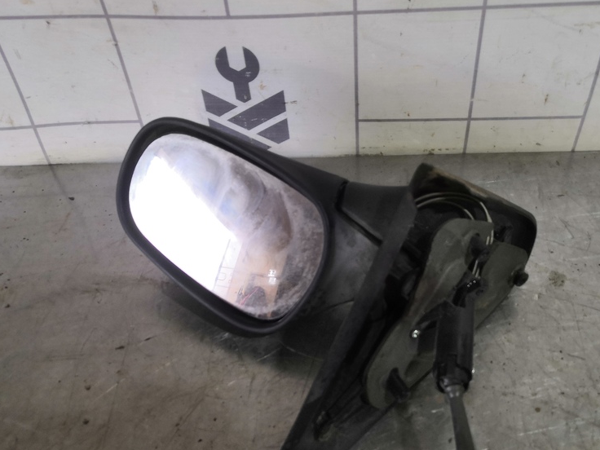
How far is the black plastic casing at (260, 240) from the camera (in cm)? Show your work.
Endpoints: (116, 192), (368, 270)
Real size: about 19.6 cm
Apparent size = sqrt((368 - 116)^2 + (270 - 192)^2) = 264 px
Focal length: about 650 px
Depth = focal length * real size / apparent size = 650 * 19.6 / 264 = 48.3 cm
